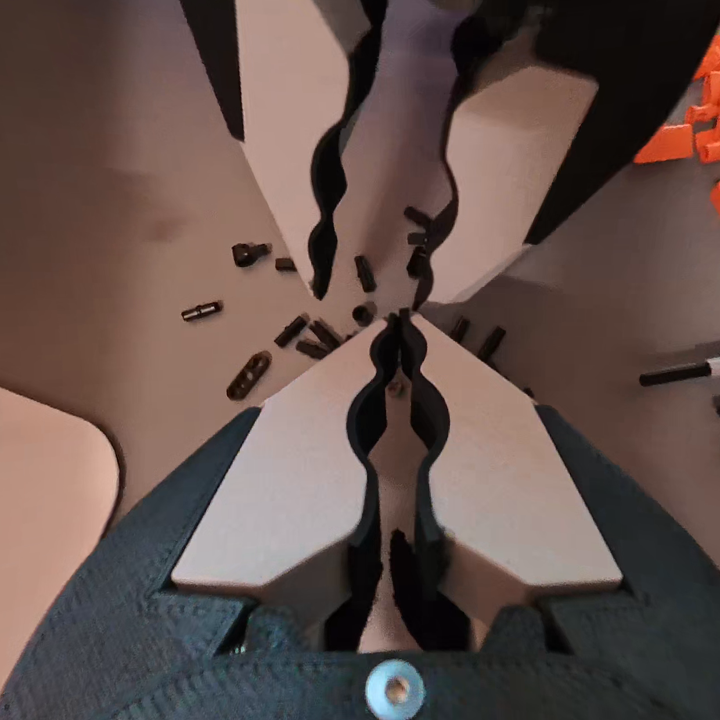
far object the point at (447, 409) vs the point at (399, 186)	the point at (399, 186)
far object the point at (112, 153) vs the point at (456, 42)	the point at (112, 153)
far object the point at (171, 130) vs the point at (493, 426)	the point at (171, 130)
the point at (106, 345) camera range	0.227 m
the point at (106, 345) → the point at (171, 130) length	0.112 m
